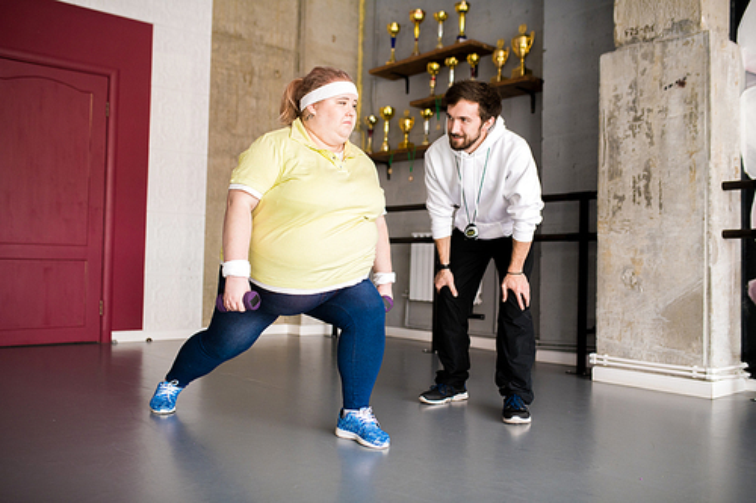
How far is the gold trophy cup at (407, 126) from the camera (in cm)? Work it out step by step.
Endpoints: (406, 109), (405, 148)
Physical span ≈ 35.1 cm
Span in pixels = √((406 − 405)² + (148 − 109)²) = 39 px
Focal length ≈ 650 px
Distance = focal length × physical span ÷ span in pixels = 650 × 35.1 ÷ 39 = 585.0 cm
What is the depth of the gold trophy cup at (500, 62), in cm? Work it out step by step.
Endpoints: (503, 39), (491, 82)
Physical span ≈ 34.4 cm
Span in pixels = √((503 − 491)² + (82 − 39)²) = 45 px
Distance = focal length × physical span ÷ span in pixels = 650 × 34.4 ÷ 45 = 496.9 cm
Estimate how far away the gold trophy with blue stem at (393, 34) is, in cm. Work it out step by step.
Endpoints: (393, 21), (393, 62)
Physical span ≈ 37.7 cm
Span in pixels = 62 − 21 = 41 px
Distance = focal length × physical span ÷ span in pixels = 650 × 37.7 ÷ 41 = 597.7 cm
